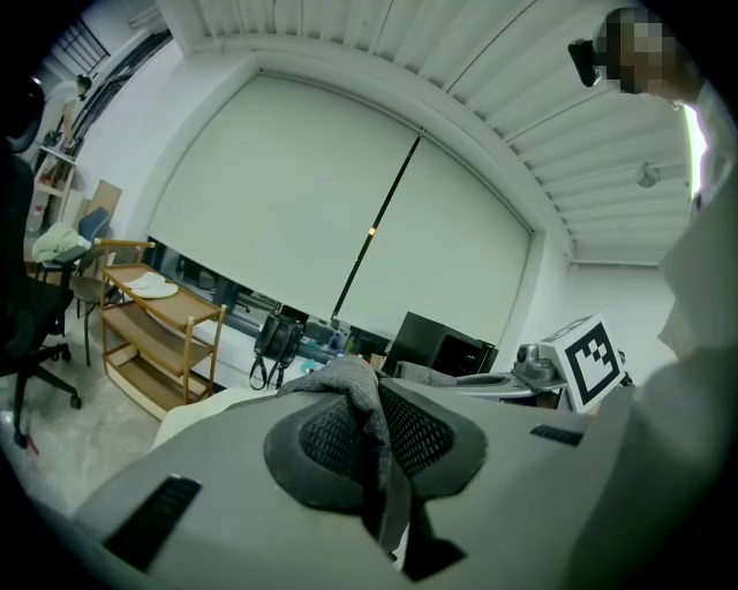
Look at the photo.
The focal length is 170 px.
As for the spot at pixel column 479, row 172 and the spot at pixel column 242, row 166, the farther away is the spot at pixel column 479, row 172.
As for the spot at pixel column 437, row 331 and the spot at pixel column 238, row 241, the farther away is the spot at pixel column 238, row 241.
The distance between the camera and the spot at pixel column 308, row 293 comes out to 1101 millimeters.
